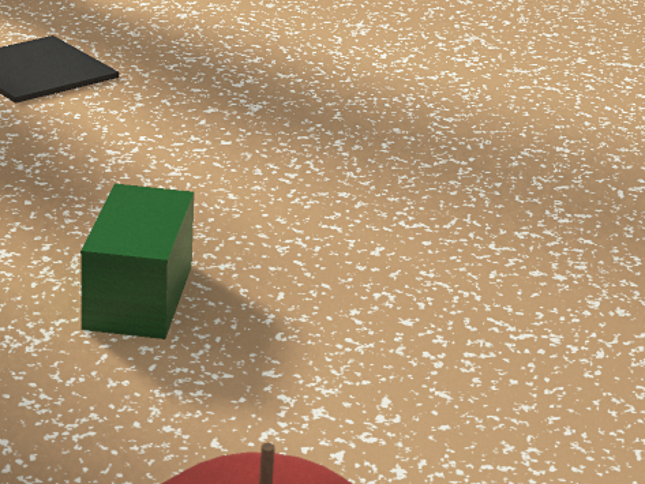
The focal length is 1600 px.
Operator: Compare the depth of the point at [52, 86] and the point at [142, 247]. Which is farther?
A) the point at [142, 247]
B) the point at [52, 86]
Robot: B) the point at [52, 86]
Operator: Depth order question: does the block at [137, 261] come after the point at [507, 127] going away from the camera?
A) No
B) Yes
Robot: A) No
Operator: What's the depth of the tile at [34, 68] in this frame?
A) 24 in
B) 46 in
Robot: A) 24 in
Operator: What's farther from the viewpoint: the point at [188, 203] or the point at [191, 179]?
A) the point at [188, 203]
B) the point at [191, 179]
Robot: B) the point at [191, 179]
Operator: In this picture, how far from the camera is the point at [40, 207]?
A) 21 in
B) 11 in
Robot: A) 21 in
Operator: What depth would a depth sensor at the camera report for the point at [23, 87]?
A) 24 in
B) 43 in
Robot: A) 24 in
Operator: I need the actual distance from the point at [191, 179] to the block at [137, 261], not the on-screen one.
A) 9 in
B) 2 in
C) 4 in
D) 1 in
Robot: C) 4 in
